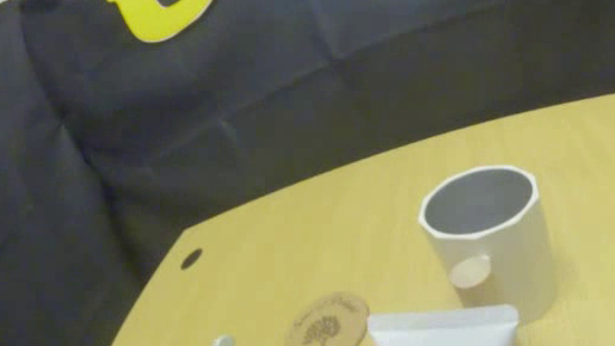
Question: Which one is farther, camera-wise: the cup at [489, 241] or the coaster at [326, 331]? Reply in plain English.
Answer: the coaster

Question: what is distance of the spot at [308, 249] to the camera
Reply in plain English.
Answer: It's about 18.8 inches away.

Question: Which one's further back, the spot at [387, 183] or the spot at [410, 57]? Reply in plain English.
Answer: The spot at [410, 57] is the farther one.

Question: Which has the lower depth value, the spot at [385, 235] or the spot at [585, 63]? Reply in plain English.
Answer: the spot at [385, 235]

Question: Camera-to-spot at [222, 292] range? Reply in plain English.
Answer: Approximately 19.8 inches.

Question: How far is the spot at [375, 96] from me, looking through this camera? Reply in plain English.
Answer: Close to 26.8 inches.

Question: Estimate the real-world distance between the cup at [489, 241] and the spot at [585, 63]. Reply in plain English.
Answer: The distance is about 20.7 inches.

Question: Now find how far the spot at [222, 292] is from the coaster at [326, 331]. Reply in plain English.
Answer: About 9.0 inches, straight-line.

